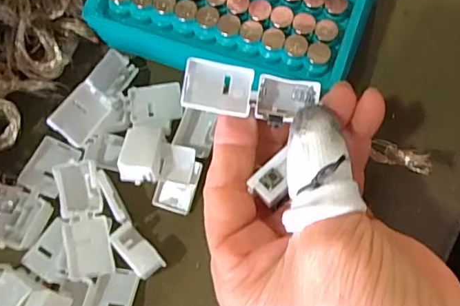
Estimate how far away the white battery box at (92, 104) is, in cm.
24.0
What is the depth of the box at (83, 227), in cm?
23.1
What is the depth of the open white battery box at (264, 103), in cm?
19.6
